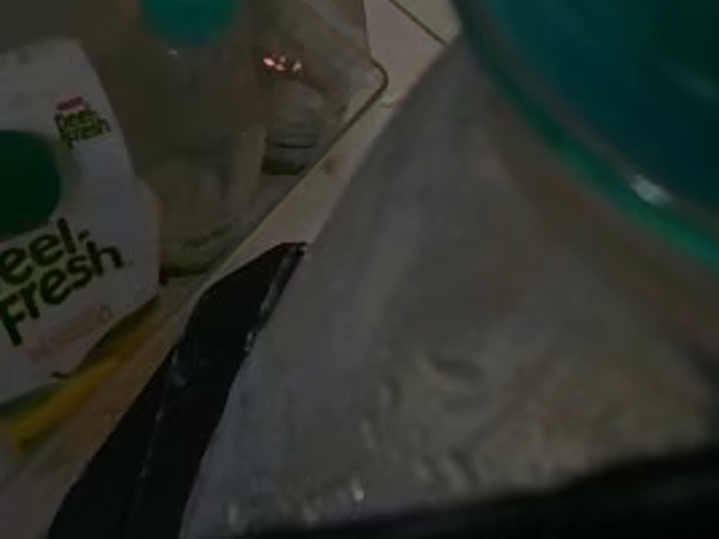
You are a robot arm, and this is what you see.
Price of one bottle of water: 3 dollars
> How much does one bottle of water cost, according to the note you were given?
3 dollars
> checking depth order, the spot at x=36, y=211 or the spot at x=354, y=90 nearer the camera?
Going with the spot at x=36, y=211.
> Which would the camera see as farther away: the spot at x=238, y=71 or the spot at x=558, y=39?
The spot at x=238, y=71, by depth.
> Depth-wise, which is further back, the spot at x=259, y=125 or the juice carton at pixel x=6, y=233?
It's the spot at x=259, y=125.
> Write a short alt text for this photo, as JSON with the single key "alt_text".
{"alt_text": "Dim, blurry close-up of a clear container with a teal top, beside a white carton with green lettering"}
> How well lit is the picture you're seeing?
It is quite dark, with only a few small bright reflections.
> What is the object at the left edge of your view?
It is a white Peel Fresh carton with a green cap.
